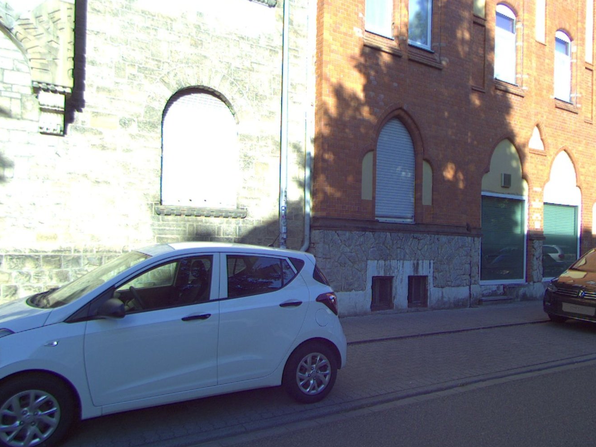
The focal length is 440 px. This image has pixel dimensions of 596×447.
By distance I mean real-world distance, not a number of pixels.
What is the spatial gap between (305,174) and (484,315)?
4.49 metres

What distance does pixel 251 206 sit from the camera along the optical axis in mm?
8100

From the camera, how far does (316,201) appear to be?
8536 millimetres

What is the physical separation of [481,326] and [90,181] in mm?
7098

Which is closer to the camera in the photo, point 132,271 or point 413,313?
point 132,271

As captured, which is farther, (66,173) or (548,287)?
(548,287)

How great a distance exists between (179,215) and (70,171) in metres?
1.74

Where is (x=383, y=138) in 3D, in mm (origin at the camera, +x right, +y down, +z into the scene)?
(1872, -1781, 9698)

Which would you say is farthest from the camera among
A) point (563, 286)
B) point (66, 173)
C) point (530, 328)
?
point (563, 286)

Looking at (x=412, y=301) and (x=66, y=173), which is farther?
(x=412, y=301)

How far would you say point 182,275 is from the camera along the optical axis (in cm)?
497

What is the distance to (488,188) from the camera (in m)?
11.6

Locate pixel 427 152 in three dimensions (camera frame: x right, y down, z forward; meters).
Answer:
(2.90, -1.52, 10.00)

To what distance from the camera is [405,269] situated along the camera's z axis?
954 cm

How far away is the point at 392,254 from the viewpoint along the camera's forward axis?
9344mm

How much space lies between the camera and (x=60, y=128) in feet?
21.5

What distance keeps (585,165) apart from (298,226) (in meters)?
10.6

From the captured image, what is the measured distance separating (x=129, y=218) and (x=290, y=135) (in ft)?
10.9

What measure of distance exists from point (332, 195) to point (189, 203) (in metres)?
2.83

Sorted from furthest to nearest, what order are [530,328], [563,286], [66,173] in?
[563,286]
[530,328]
[66,173]

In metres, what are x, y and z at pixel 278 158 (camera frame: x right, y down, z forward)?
(-0.35, -1.15, 8.17)

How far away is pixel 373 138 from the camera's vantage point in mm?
9324

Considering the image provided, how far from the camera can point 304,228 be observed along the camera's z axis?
8.56 m
